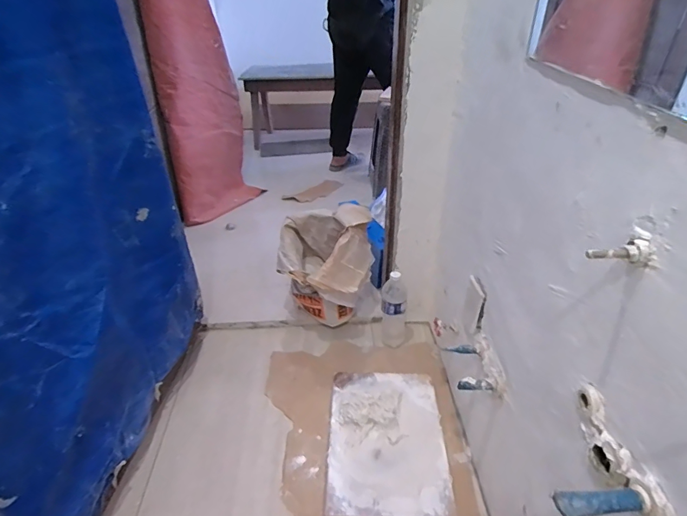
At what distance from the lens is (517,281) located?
29.32 inches

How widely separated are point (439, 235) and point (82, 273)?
35.13 inches

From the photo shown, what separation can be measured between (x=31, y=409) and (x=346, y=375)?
77.2 cm

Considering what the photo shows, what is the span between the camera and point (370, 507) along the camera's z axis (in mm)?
927

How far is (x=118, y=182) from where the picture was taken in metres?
0.895

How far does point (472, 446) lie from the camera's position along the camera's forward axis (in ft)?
3.343

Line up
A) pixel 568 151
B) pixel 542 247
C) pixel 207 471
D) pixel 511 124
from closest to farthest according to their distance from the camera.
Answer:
pixel 568 151 < pixel 542 247 < pixel 511 124 < pixel 207 471

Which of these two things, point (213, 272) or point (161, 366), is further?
point (213, 272)

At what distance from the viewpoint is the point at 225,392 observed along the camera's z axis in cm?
122.3

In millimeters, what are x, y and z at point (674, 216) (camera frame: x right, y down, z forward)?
(319, -40, 407)

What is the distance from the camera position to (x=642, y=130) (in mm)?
438

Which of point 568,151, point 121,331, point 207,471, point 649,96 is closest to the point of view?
point 568,151

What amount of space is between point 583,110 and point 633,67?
5.245ft

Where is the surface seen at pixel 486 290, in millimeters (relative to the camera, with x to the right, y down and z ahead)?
(306, 71, 893)

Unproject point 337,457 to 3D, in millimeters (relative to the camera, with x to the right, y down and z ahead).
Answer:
(-16, 498, 1019)

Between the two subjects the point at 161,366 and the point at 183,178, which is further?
the point at 183,178

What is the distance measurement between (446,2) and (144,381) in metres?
1.139

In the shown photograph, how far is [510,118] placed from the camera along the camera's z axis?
0.740 metres

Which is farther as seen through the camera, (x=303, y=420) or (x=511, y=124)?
(x=303, y=420)

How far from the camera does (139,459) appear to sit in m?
1.046

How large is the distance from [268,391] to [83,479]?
0.510m

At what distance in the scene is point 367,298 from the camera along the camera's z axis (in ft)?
4.907

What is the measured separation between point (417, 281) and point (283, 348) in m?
0.488
